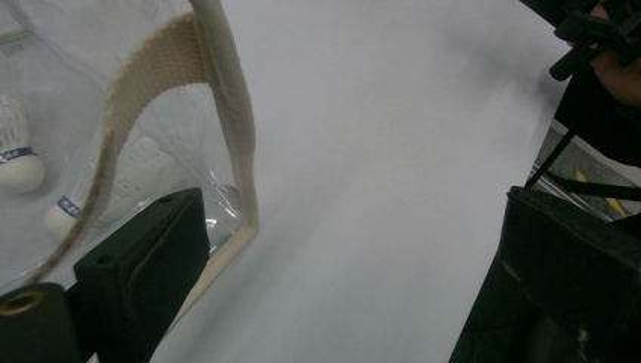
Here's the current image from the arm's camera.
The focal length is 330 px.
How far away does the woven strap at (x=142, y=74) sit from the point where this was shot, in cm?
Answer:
7.3 cm
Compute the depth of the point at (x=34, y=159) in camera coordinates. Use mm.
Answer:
195 mm
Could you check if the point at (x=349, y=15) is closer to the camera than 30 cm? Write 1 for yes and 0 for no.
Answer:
0
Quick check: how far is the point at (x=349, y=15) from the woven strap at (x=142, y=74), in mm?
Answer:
365 mm
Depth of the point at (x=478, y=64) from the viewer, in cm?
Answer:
41.8 cm
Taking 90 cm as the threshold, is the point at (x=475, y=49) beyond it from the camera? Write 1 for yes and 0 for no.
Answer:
0
